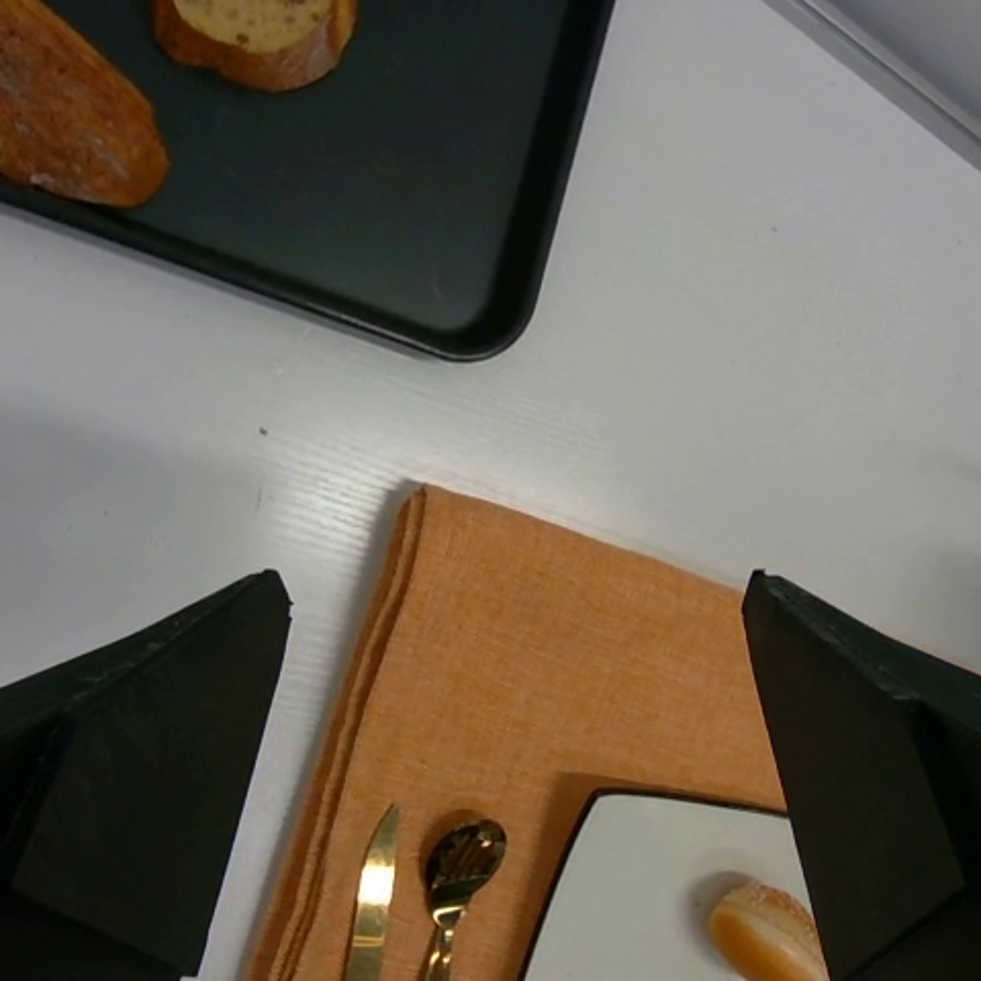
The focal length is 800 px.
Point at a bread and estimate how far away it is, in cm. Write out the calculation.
Pixel: (270, 45)
Endpoints: (162, 45), (344, 45)
Size in the image = 344 − 162 = 182 px
True size ≈ 7.2 cm
Distance = focal length × true size ÷ size in the image = 800 × 7.2 ÷ 182 = 31.6 cm
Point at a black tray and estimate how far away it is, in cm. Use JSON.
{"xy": [381, 199], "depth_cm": 36.4}
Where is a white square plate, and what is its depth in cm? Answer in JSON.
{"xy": [652, 859], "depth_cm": 43.0}
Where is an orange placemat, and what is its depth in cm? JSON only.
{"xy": [538, 665], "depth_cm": 39.4}
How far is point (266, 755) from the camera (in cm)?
34.8
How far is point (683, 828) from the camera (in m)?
0.44
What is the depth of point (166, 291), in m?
0.32
